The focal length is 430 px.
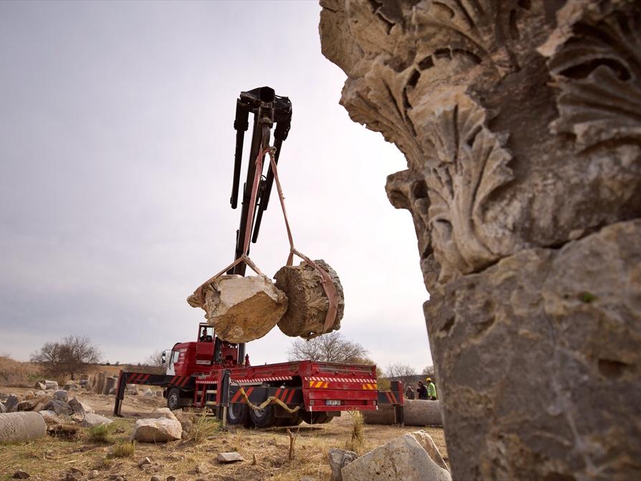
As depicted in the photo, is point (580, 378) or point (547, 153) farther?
point (547, 153)

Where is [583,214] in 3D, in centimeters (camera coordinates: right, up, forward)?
(71, 7, 125)

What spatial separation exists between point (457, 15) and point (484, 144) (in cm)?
47

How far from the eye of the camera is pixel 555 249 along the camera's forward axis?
1.28 m

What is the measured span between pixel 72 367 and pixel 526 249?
130 feet

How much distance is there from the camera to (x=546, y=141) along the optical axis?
1368 mm

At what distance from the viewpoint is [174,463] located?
15.8 ft

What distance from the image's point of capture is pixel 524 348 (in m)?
1.25

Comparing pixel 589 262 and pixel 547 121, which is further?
pixel 547 121

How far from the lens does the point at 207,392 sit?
32.6ft

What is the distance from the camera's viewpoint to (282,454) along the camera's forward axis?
5.36 meters

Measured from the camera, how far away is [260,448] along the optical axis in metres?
5.88

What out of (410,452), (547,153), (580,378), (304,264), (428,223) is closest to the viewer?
(580,378)

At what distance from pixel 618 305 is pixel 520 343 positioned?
0.84ft

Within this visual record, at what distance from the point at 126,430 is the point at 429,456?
6453 millimetres

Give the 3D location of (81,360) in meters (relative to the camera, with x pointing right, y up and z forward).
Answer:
(-20.57, -10.30, 35.23)

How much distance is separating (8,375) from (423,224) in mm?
35977

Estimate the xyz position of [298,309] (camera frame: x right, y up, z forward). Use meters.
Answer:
(-0.21, -0.62, 3.87)

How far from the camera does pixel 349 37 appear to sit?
7.02 ft

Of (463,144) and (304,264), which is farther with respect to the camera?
(304,264)

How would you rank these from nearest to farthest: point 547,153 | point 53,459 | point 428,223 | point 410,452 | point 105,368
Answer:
point 547,153
point 428,223
point 410,452
point 53,459
point 105,368

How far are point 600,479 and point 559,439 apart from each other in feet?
0.36

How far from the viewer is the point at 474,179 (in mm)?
1451
